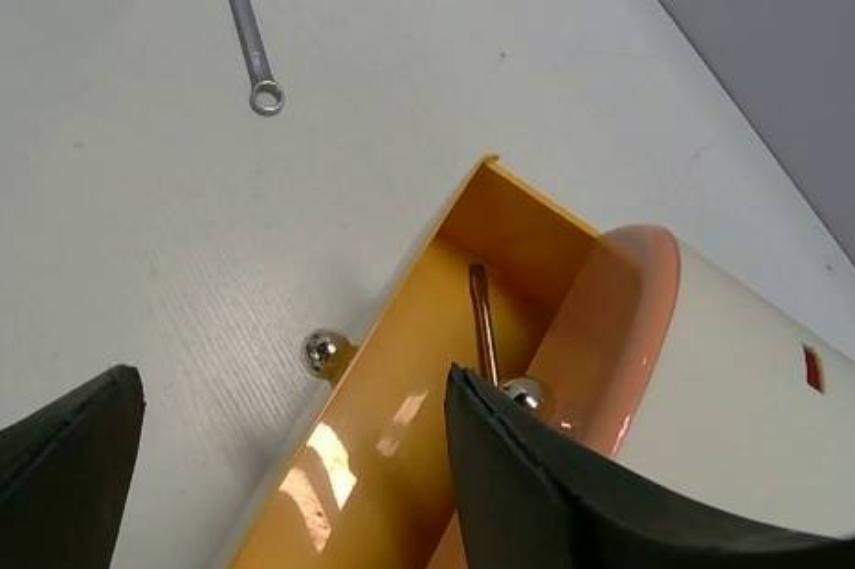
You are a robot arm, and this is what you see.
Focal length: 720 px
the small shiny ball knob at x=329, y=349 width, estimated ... 0.022 meters
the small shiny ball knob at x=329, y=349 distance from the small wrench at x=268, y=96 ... 0.268 meters
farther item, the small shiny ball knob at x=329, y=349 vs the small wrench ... the small wrench
